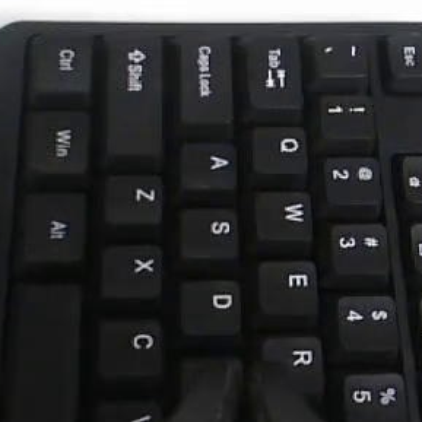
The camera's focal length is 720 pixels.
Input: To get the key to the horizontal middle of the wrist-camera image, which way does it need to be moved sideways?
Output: Right
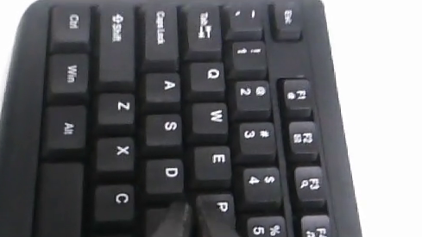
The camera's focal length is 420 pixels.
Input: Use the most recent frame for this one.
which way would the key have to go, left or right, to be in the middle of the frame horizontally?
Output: Right
